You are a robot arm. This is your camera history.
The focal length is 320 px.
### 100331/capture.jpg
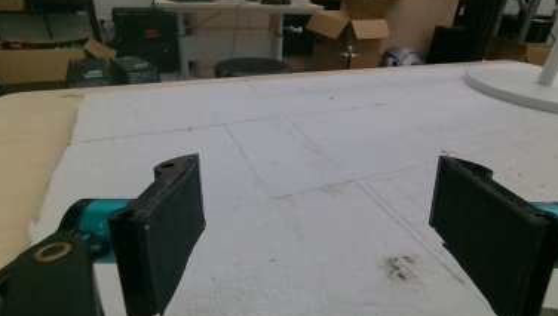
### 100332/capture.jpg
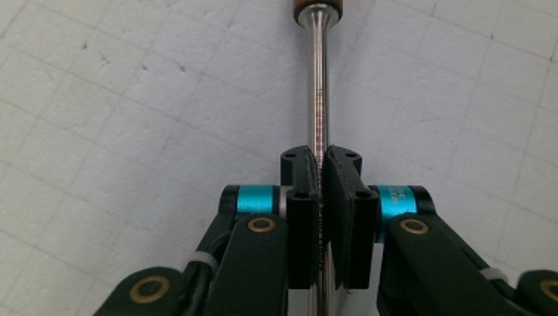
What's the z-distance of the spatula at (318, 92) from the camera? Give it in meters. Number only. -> 0.09
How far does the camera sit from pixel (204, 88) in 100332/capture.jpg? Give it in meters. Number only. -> 0.12
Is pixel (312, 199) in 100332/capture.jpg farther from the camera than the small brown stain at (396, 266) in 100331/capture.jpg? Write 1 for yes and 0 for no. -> 0
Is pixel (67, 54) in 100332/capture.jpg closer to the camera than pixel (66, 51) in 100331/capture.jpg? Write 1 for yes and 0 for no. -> 1
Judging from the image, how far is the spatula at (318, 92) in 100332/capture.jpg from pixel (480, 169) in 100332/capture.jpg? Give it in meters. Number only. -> 0.07
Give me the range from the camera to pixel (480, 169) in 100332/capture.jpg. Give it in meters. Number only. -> 0.11
